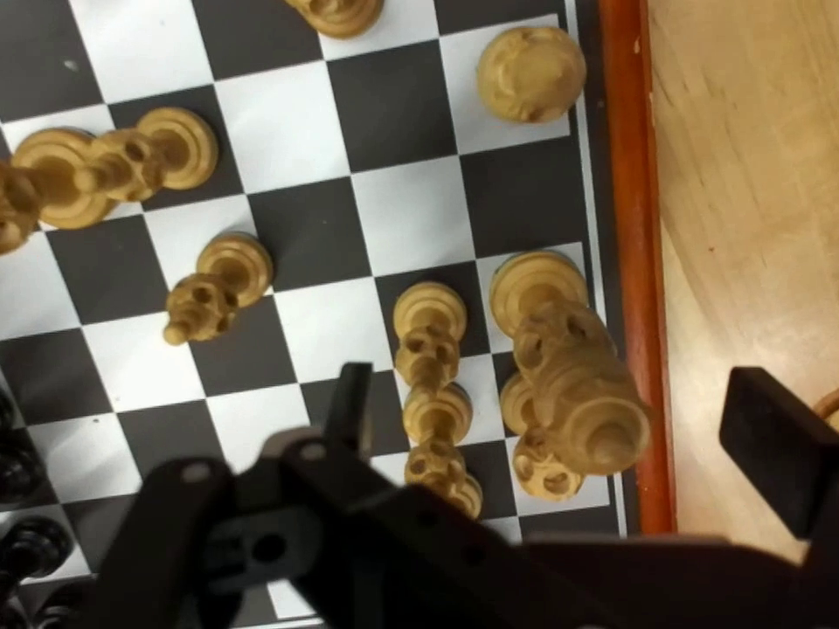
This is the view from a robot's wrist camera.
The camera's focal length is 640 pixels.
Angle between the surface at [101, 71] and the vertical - 89°
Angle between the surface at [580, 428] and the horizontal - 18°
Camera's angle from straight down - 20°
